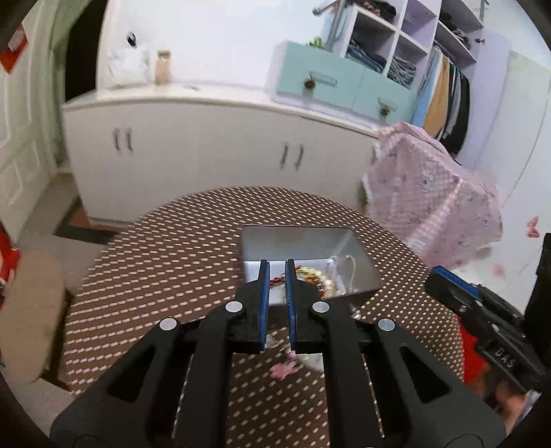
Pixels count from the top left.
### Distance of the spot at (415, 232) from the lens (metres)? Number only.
0.673

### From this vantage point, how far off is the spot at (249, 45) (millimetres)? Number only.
901

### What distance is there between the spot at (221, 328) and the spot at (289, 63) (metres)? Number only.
0.922

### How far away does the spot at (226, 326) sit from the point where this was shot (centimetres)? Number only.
6.6

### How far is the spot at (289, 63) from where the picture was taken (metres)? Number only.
0.715

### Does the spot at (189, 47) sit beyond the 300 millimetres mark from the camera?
yes

